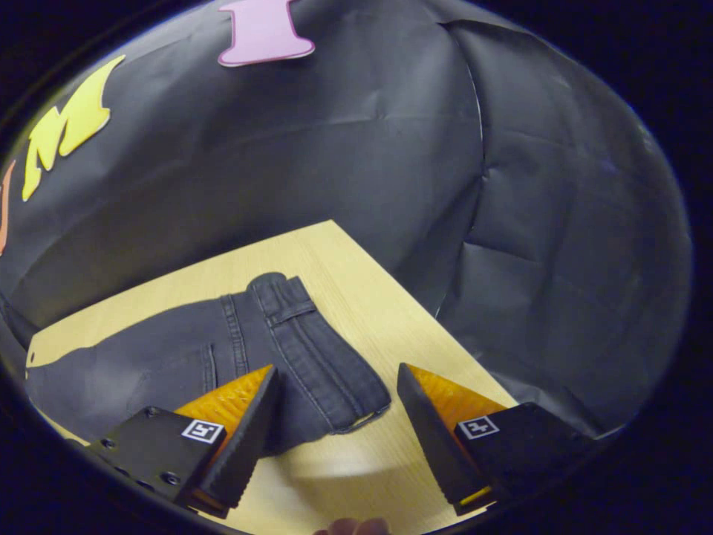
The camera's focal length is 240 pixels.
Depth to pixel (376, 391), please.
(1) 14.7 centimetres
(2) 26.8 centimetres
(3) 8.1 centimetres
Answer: (1) 14.7 centimetres
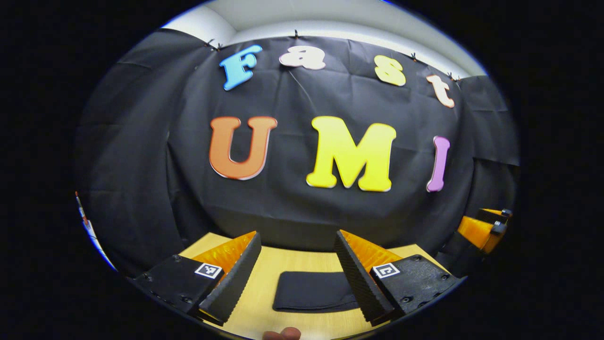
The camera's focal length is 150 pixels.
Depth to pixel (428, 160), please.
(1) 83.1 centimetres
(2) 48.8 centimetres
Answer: (2) 48.8 centimetres
